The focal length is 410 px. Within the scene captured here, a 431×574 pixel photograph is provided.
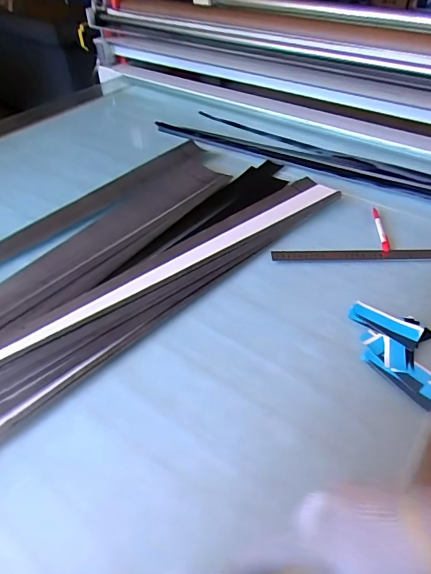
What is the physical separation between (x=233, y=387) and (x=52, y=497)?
9.56 inches

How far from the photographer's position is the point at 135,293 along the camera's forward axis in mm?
639

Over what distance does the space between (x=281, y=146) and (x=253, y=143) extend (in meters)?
0.078

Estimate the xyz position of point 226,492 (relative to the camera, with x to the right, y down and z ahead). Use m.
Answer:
(0.012, 0.223, 0.444)

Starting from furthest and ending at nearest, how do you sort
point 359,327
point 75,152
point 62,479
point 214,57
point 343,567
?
point 214,57 > point 75,152 > point 359,327 > point 62,479 > point 343,567

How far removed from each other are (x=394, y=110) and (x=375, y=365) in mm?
742

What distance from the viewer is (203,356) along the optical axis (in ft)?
1.872

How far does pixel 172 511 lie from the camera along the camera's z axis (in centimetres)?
43.4

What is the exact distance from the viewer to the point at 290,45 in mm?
1082

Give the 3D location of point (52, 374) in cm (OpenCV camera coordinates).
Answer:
(-21.9, 11.7, 54.8)

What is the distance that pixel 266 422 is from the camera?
0.503 m

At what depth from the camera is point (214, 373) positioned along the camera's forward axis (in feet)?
1.807

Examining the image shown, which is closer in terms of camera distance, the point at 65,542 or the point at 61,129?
the point at 65,542

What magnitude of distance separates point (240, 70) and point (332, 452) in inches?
44.55

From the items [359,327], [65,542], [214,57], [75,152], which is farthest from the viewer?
[214,57]

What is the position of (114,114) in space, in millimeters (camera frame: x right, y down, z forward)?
(-403, -687, 1630)

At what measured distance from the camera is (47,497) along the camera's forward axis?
452 millimetres

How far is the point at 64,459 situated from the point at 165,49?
4.464ft

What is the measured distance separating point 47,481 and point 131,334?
0.210 m

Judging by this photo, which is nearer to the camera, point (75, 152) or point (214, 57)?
point (75, 152)

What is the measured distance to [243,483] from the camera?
45.0 cm

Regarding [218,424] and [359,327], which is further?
[359,327]

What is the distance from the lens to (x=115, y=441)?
49.2cm
